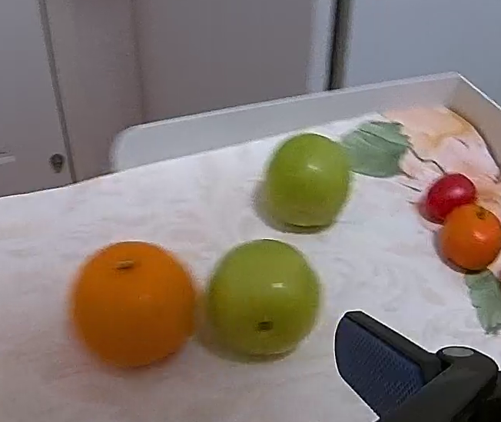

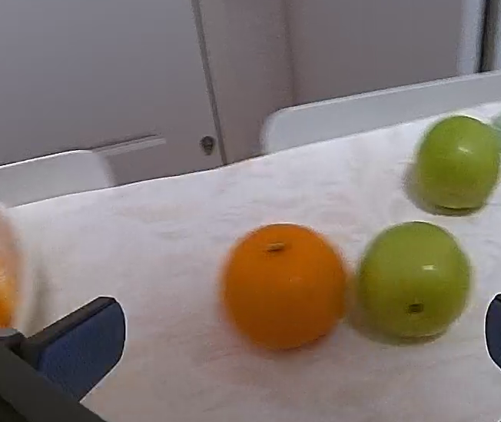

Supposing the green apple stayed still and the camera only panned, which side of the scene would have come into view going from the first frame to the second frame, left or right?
left

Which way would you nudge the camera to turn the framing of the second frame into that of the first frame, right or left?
right

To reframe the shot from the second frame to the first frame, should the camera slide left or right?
right

